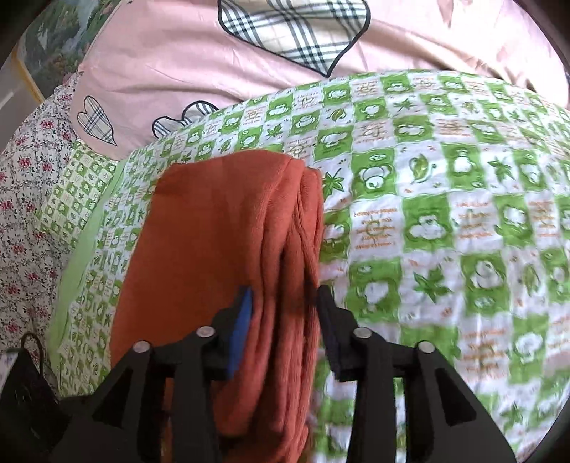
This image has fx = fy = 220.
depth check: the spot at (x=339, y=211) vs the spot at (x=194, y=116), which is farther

the spot at (x=194, y=116)

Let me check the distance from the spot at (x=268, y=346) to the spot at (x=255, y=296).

1.2 inches

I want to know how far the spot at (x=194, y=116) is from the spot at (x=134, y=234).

9.7 inches

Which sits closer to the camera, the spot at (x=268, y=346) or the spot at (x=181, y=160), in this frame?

the spot at (x=268, y=346)

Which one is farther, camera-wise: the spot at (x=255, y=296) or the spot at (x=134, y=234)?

the spot at (x=134, y=234)

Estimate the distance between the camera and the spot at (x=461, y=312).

3.7 inches

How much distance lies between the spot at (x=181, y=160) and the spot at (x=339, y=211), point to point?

11.1 inches

